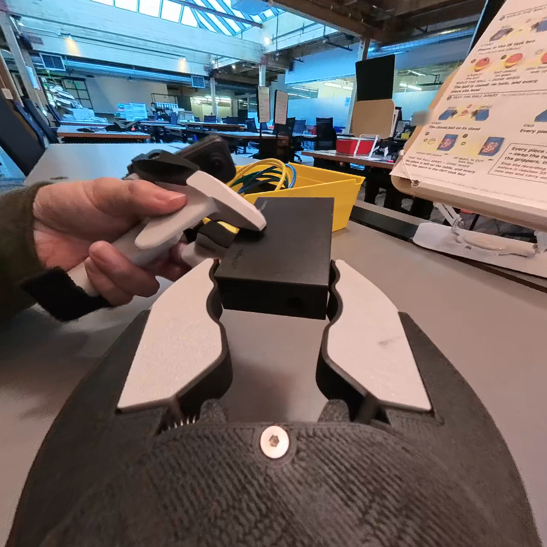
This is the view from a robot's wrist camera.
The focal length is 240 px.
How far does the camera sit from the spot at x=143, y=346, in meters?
Maybe 0.08 m.
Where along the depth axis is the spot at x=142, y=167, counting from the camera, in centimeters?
It's roughly 16 cm from the lens.
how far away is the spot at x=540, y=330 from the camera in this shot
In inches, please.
It's roughly 10 in from the lens.
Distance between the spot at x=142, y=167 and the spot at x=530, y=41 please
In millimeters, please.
Approximately 562 mm.
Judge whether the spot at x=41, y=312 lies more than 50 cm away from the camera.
no
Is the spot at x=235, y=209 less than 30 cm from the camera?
yes
